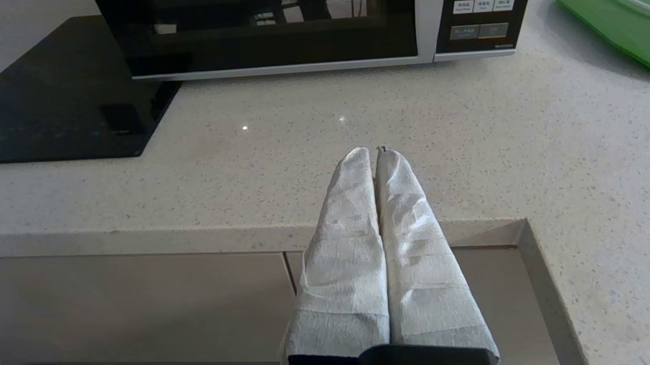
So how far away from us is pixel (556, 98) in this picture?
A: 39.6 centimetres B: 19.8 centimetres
A
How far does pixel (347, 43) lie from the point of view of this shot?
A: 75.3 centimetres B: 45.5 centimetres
B
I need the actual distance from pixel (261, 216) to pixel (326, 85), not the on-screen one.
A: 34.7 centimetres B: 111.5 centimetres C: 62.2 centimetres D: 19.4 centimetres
D
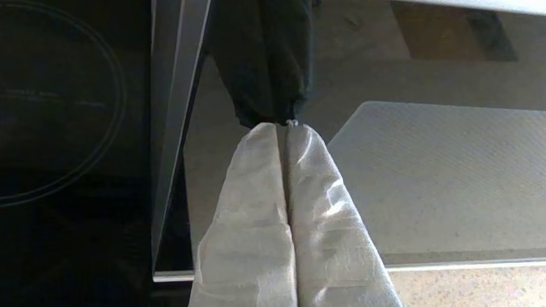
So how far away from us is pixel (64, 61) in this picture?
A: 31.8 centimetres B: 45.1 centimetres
A
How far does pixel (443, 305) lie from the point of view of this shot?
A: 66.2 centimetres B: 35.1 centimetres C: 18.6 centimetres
B
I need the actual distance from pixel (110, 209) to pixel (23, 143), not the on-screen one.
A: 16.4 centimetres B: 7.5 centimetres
B
